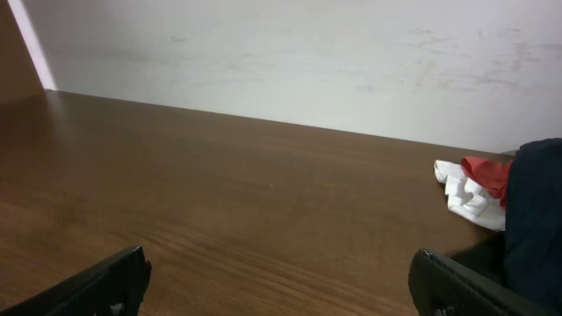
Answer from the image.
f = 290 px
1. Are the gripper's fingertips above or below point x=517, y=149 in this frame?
The gripper's fingertips appear below point x=517, y=149 in the frame.
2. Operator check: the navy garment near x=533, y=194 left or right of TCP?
I'm going with right.
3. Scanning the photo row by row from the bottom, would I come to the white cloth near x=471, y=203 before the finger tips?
No.
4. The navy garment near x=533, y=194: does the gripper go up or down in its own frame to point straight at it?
The gripper should go down.
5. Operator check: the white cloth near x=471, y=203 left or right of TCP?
I'm going with right.
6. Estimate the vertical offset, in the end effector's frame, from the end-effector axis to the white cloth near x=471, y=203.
It's 5.6 inches down in the gripper's frame.
